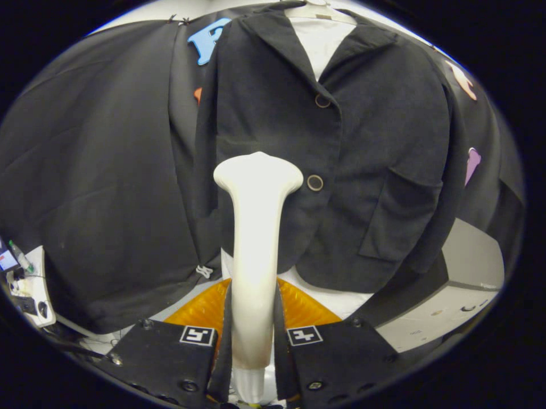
Query: Tell me the distance from the viewpoint to the jacket seen at (342, 142).
Result: about 20 cm
Query: Give the depth of pixel (371, 229) relative to the camera.
Result: about 22 cm
Query: Is the distance from the camera to pixel (356, 146) greater than the distance to the steamer seen at (255, 227)? Yes or no?
Result: yes
Query: how far between the steamer seen at (255, 227) and the jacket seen at (342, 142)
Result: about 16 cm
Query: Now determine: pixel (314, 228) or pixel (111, 231), which is farther from the camera?
Result: pixel (111, 231)
Query: Is pixel (339, 226) further away from the camera than pixel (393, 200)? Yes or no?
Result: yes
